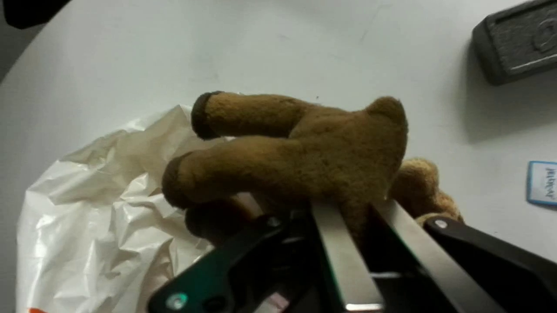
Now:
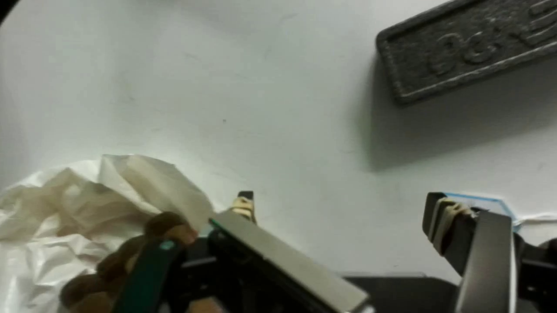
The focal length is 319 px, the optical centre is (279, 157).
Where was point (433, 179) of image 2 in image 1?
[527, 150]
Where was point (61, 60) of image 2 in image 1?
[140, 42]
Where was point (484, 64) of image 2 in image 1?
out of view
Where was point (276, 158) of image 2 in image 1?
hidden
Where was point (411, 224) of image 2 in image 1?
[508, 193]
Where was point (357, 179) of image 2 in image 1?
[453, 152]
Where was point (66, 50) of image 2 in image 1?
[148, 32]
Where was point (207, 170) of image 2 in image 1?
hidden
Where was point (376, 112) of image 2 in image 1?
[470, 91]
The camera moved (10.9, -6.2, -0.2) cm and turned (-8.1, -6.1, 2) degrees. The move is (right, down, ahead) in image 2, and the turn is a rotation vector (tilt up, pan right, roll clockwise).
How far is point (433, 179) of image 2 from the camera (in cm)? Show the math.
Same point in image 1: (527, 150)
Lens distortion: small
With the camera's turn undone = (527, 150) rotated by (8.1, 6.1, -2) degrees = (590, 91)
Parallax in x = 590 - 433 = 157 px
Pixels from centre = 590 - 279 = 311 px
Depth = (focal length * move right - pixels from centre * move ahead) / parallax = (319 * 10.9 - 311 * (-0.2)) / 157 = (3477.1 - (-62.2)) / 157 = 3539.3 / 157 = 22.5 cm
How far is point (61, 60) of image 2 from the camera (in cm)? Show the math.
Same point in image 1: (140, 42)
Lens distortion: small
With the camera's turn undone = (140, 42) rotated by (8.1, 6.1, -2) degrees = (167, -1)
Parallax in x = 167 - 61 = 106 px
Pixels from centre = 167 - 279 = -112 px
Depth = (focal length * move right - pixels from centre * move ahead) / parallax = (319 * 10.9 - (-112) * (-0.2)) / 106 = (3477.1 - 22.4) / 106 = 3454.7 / 106 = 32.6 cm
